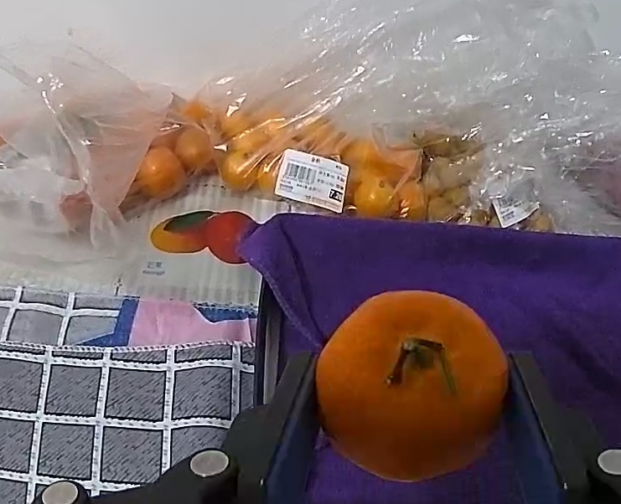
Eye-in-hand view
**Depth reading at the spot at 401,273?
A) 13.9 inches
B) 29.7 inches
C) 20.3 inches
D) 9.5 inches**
A

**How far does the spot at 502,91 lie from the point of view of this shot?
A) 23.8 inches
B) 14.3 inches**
B

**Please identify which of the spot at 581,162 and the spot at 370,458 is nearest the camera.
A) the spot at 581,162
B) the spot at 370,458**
B

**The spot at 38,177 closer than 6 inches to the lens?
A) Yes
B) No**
B

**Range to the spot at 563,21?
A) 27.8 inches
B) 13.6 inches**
B

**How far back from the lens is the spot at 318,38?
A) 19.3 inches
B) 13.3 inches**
B

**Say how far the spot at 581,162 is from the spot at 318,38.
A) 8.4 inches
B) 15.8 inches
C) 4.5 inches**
A

